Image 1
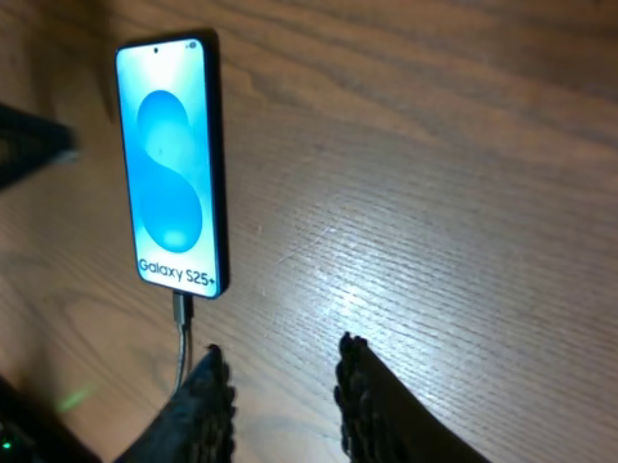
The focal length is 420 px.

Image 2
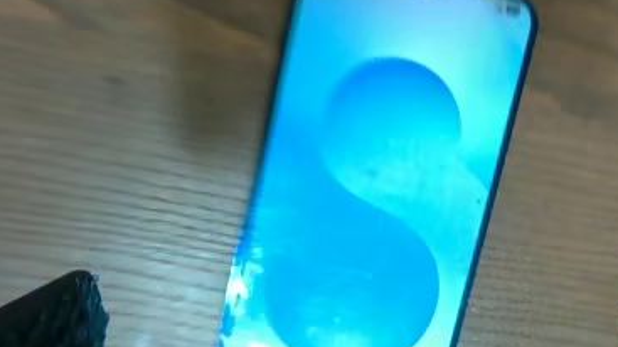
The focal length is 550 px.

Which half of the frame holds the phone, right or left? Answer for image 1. Left.
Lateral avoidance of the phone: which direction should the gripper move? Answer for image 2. Left.
